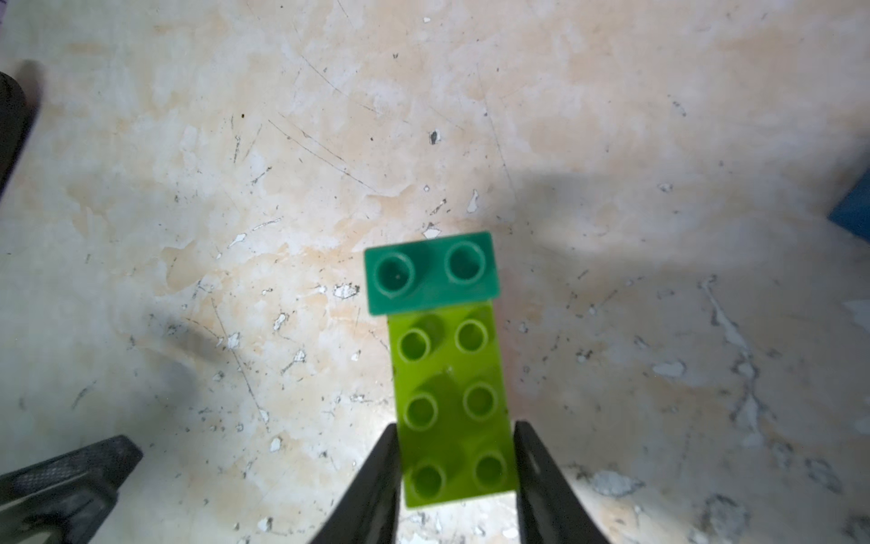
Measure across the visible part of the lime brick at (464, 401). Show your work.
Physical span ≈ 3.0 cm
Opposite edges: (396, 411), (505, 396)
Span in the image = √((505 − 396)² + (411 − 396)²) = 110 px
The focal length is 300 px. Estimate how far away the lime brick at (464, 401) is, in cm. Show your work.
Depth = focal length × physical span / span in the image = 300 × 3.0 / 110 = 8.2 cm
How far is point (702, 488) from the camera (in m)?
0.11
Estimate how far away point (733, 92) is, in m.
0.12
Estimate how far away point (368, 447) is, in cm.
14.2
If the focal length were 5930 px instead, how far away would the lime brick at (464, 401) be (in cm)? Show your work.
Depth = focal length × physical span / span in the image = 5930 × 3.0 / 110 = 161.7 cm
